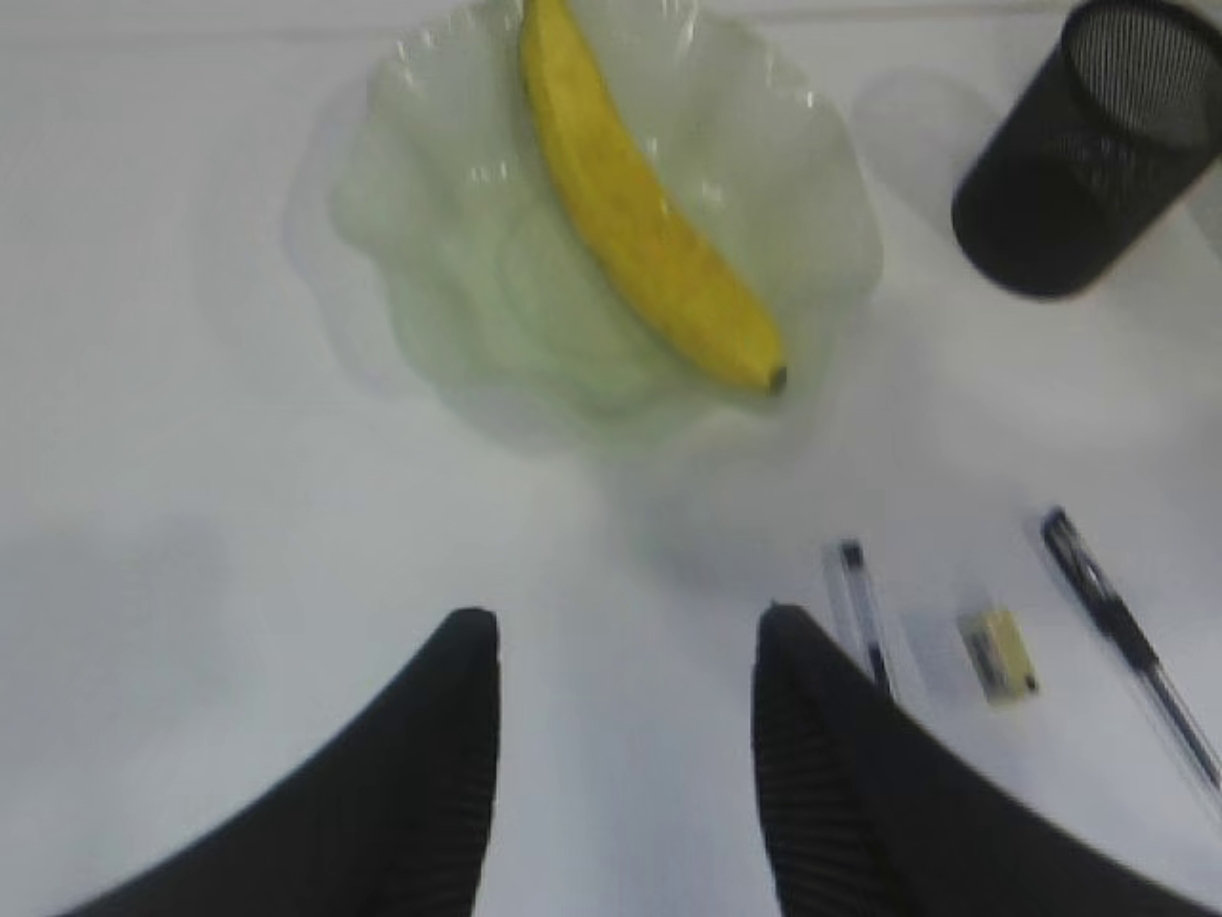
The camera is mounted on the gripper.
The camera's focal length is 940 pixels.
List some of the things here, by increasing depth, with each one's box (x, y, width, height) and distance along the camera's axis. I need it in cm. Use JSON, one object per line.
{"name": "small yellow block", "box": [959, 608, 80, 95], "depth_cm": 35.5}
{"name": "white and black marker", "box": [840, 541, 54, 156], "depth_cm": 38.1}
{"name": "black pen", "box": [1041, 508, 181, 285], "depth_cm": 38.5}
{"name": "yellow banana", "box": [519, 0, 268, 394], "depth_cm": 38.5}
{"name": "black mesh pen holder", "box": [953, 0, 269, 298], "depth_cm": 41.5}
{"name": "pale green bowl", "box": [332, 0, 550, 430], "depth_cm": 42.5}

